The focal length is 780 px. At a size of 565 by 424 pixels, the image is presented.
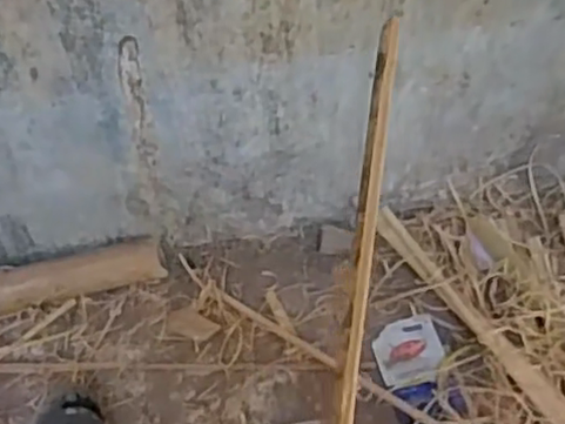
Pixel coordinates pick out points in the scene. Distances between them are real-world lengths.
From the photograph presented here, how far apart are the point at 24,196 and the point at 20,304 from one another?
171 millimetres

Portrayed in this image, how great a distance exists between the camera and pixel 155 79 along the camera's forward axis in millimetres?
930

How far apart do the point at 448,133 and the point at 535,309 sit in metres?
0.269

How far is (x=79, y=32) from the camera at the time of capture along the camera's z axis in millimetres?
862

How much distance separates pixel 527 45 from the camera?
3.330 feet

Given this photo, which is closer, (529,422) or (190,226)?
(529,422)

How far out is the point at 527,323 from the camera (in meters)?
1.039

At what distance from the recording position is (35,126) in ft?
3.138

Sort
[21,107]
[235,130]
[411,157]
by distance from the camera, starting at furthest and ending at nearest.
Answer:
[411,157] → [235,130] → [21,107]

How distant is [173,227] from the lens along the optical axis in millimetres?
1166

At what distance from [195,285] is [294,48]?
390mm

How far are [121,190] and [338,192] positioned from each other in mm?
319

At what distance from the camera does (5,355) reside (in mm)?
1079

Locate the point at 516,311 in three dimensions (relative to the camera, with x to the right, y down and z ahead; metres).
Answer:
(0.310, 0.133, 1.049)

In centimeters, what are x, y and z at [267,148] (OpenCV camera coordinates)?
(-2.1, -8.8, 107.3)

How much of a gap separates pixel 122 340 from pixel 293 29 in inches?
19.65

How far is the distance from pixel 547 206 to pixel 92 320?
0.709 meters

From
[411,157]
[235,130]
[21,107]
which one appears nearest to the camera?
[21,107]

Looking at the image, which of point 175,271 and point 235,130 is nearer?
point 235,130

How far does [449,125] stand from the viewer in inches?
43.34

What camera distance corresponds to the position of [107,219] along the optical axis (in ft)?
3.686

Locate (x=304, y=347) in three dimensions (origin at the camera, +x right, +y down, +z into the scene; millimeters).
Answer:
(30, 186, 1069)

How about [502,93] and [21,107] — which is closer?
[21,107]
